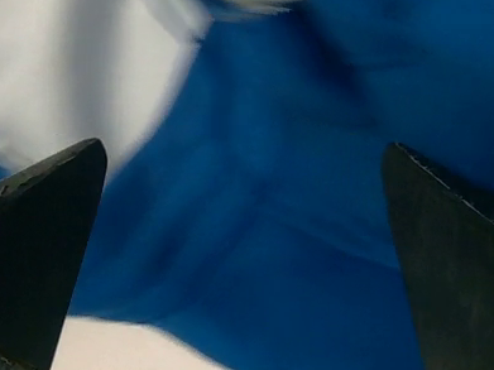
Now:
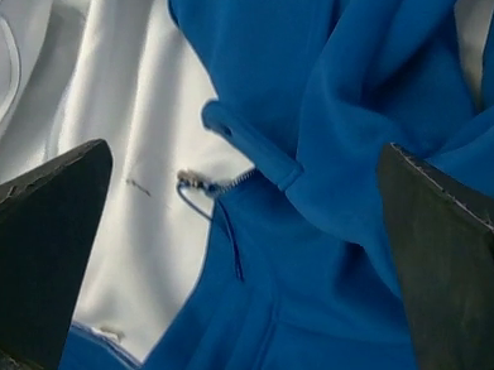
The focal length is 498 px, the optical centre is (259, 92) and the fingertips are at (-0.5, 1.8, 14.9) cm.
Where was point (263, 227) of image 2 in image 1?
[282, 82]
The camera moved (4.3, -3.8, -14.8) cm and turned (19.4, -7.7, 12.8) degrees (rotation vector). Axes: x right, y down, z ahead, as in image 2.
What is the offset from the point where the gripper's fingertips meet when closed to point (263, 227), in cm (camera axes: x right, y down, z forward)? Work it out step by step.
Same point in image 1: (282, 82)
Lens distortion: small
Corrected for the turn = (282, 82) rotated by (-19.4, 7.7, -12.8) degrees = (370, 243)
Parallax in x = 370 − 263 = 107 px
Pixels from centre = 370 − 259 = 111 px
Depth = (focal length × move right − pixels from centre × move ahead) / parallax = (498 × 4.3 − 111 × (-14.8)) / 107 = (2141.4 − (-1642.8)) / 107 = 3784.2 / 107 = 35.4 cm
Right of the camera = (x − centre x) × depth / focal length = (263 − 259) × 35.4 / 498 = 0.3 cm
Down from the camera = (y − centre y) × depth / focal length = (227 − 92) × 35.4 / 498 = 9.6 cm
From the fingertips = (right, down, depth) − fingertips = (0.3, 9.6, 35.4) − (-0.5, 1.8, 14.9) = (0.8, 7.8, 20.5) cm
Between the fingers? no
